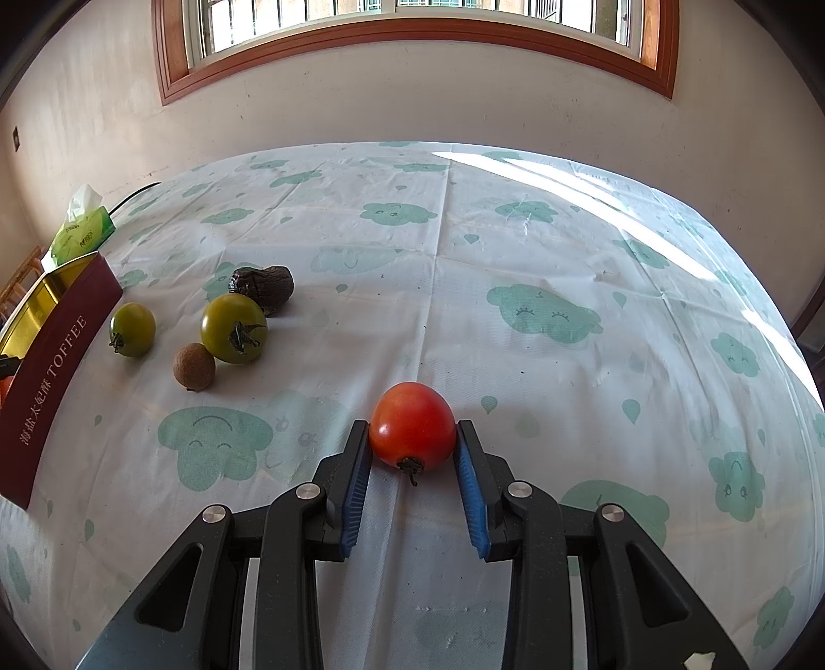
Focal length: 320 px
Prompt: For the small round brown fruit at pixel column 193, row 368 to be deleted by the crop, which half of the frame should be trimmed off, left or right?
Response: Left.

Prompt: In a horizontally mirrored copy of this shot, the red tomato at pixel column 413, row 424 sits on which side of the small round brown fruit at pixel column 193, row 368, right or left?
Response: Left.

